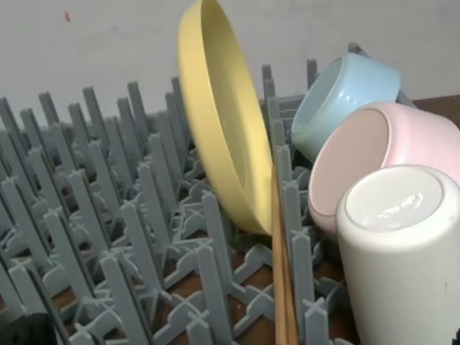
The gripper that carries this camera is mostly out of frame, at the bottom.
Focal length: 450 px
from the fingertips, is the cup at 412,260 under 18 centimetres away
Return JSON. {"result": true}
